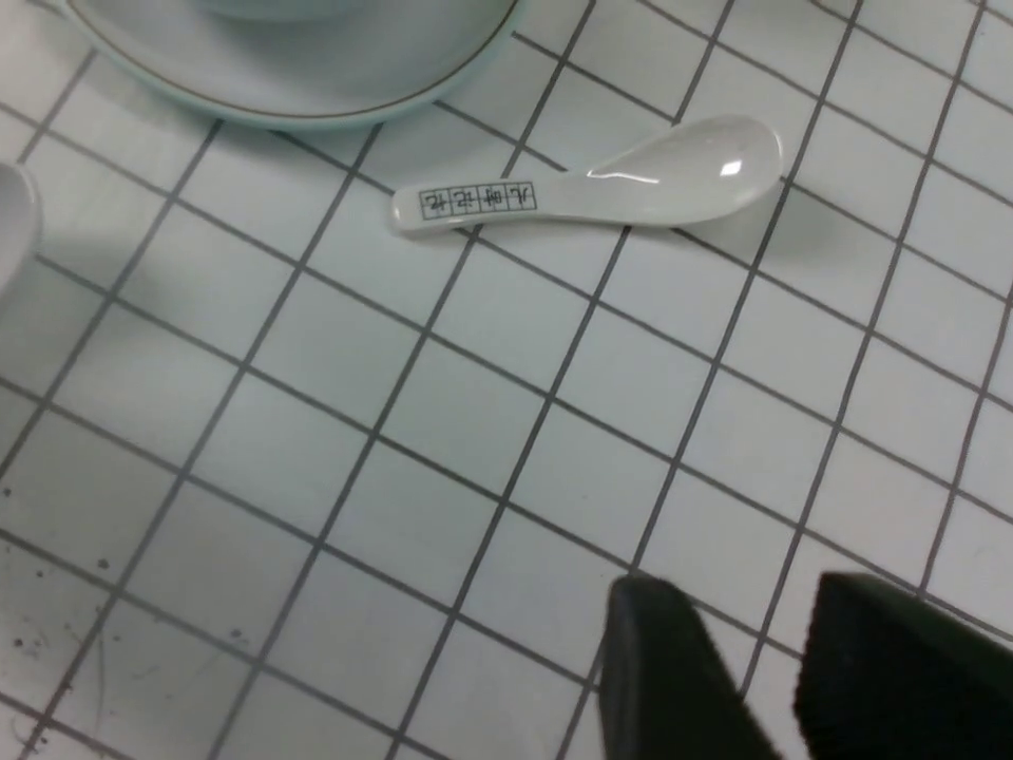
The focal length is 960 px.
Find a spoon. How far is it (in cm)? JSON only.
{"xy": [702, 170], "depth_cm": 33.6}
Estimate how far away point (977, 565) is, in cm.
33.8
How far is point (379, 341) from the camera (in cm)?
32.2
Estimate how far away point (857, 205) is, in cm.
36.6
